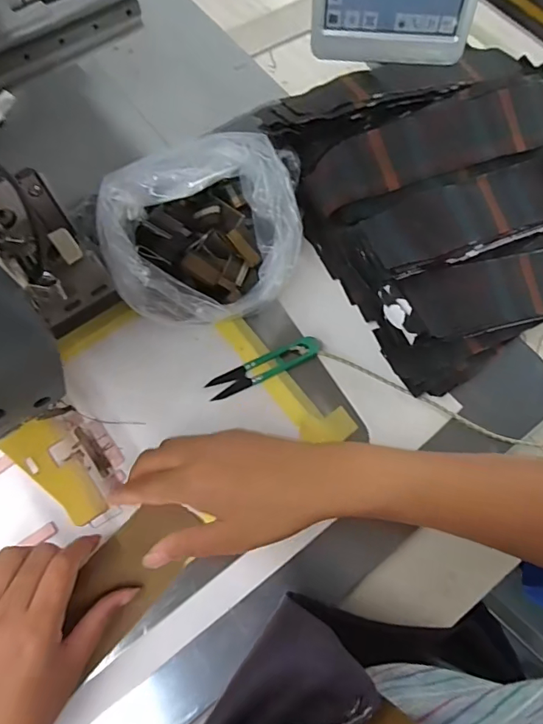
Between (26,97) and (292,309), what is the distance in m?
0.402

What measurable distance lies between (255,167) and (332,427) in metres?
0.227

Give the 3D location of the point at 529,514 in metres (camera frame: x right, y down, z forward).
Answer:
(0.166, 0.098, 0.286)

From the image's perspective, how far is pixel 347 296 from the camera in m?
0.442

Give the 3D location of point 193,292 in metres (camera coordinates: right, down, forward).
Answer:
(-0.063, -0.056, 0.387)

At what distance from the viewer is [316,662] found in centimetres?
25.8

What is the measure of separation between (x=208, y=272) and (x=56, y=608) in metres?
0.272

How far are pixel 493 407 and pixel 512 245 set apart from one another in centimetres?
15.7

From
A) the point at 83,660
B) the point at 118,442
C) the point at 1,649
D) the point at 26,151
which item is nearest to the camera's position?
the point at 1,649

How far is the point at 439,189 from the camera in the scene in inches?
16.71

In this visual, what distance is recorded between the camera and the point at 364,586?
35.0 cm

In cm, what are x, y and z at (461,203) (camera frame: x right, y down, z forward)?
(17.1, -14.2, 41.8)

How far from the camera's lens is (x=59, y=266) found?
39.9 centimetres

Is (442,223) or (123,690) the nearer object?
(123,690)

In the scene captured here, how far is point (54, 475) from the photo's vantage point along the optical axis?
354 millimetres

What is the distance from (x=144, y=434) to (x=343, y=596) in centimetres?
20.7

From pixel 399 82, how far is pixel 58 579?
544 mm

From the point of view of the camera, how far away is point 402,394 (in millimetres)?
402

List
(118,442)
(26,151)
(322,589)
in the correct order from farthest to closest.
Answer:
(26,151), (118,442), (322,589)

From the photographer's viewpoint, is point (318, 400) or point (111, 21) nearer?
point (318, 400)

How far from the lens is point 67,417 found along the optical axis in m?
0.399

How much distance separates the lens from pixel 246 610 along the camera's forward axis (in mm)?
341

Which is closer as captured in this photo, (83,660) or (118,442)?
(83,660)
